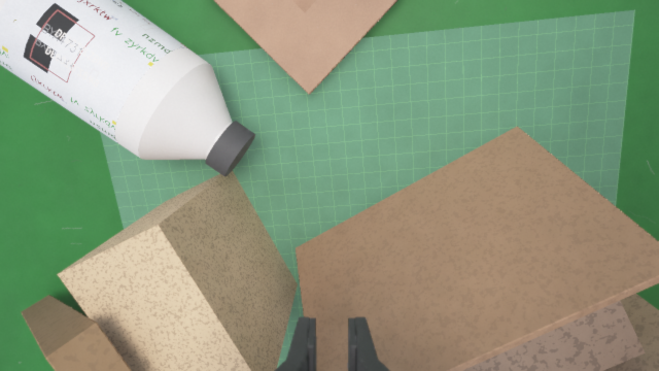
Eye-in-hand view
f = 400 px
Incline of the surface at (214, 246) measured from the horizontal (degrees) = 90
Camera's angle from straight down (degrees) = 15
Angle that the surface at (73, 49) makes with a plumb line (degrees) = 79
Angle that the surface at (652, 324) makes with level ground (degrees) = 90
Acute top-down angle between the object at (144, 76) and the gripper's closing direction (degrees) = 36
